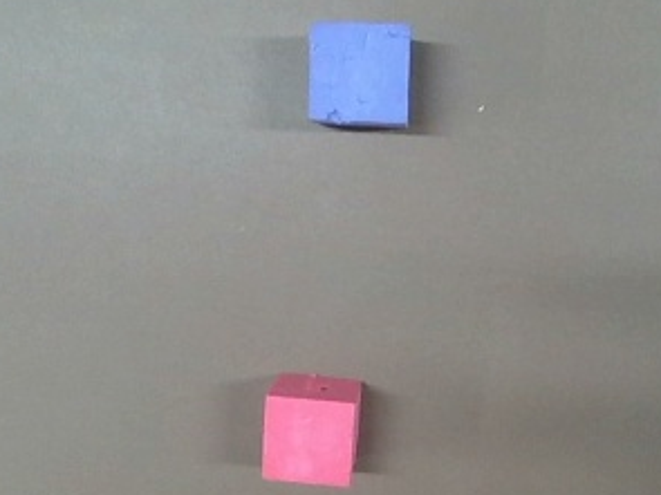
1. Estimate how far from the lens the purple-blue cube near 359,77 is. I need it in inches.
Approximately 20.9 in
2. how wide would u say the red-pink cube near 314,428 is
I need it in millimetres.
Approximately 64 mm
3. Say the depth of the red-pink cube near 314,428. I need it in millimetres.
Approximately 576 mm
